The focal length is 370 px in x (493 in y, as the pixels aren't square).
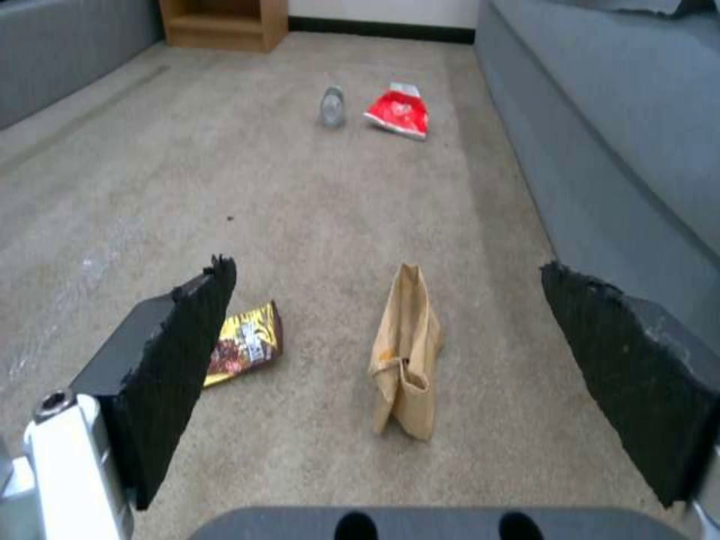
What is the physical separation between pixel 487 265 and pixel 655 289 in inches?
9.80

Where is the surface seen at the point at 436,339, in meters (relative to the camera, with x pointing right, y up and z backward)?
(0.095, -0.062, -0.467)

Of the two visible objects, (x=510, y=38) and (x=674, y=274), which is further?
(x=510, y=38)

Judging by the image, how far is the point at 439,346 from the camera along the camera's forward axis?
18.86 inches

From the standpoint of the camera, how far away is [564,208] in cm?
60.1

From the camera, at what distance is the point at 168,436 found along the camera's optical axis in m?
0.08

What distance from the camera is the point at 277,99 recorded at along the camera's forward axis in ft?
3.55

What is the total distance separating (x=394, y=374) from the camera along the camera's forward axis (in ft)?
1.23

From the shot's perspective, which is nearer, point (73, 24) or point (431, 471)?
point (431, 471)

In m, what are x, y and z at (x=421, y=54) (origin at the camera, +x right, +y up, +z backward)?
(0.241, 0.665, -1.469)

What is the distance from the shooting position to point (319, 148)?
0.87 meters

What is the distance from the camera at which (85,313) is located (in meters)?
0.51

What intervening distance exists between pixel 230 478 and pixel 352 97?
3.044 ft

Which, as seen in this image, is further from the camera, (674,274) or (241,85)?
(241,85)

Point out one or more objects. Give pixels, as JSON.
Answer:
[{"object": "tan paper bag", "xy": [406, 352]}]

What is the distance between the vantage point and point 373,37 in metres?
1.63

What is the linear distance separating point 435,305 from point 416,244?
0.12 meters

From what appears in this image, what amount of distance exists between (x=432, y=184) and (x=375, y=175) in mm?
123
